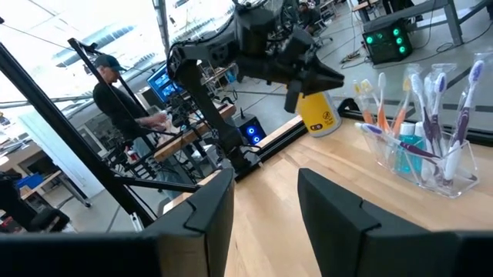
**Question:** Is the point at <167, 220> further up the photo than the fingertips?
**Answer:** no

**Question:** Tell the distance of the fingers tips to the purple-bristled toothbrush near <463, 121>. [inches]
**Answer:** 16.0 inches

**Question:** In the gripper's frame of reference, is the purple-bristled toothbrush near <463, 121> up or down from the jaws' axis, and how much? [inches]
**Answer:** 2.1 inches down

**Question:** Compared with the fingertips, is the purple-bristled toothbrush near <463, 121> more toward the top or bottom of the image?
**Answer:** top

